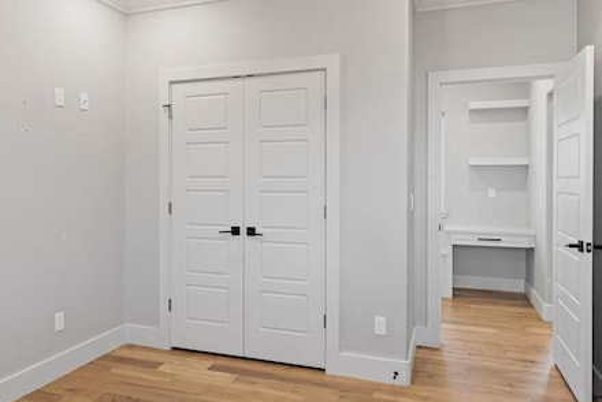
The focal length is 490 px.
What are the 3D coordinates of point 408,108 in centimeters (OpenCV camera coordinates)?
(69, -61, 326)

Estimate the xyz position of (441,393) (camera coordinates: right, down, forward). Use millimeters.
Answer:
(858, 1189, 3195)

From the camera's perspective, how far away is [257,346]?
11.8 ft

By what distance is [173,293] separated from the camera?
3764mm

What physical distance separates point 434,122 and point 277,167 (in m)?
1.40

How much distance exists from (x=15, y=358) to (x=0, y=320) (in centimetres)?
28

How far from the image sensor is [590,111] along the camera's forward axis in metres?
2.86

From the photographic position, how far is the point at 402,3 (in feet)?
10.6

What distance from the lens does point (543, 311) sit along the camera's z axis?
4.93 m

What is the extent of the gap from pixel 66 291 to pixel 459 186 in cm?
469

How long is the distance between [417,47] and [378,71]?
37.2 inches

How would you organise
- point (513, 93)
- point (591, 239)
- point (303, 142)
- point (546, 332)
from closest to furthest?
point (591, 239)
point (303, 142)
point (546, 332)
point (513, 93)

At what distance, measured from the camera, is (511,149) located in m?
6.08

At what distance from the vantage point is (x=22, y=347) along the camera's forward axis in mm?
2876

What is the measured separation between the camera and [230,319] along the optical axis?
3.65 m

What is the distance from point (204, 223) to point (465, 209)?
146 inches

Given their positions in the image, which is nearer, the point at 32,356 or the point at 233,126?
the point at 32,356

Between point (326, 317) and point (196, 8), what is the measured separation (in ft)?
8.10

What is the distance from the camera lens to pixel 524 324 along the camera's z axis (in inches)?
187

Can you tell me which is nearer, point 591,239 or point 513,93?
point 591,239

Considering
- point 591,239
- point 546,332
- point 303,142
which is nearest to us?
point 591,239

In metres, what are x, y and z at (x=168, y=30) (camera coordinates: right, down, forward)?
(-1.03, -1.33, 3.69)

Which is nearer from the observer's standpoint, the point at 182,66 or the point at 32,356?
the point at 32,356
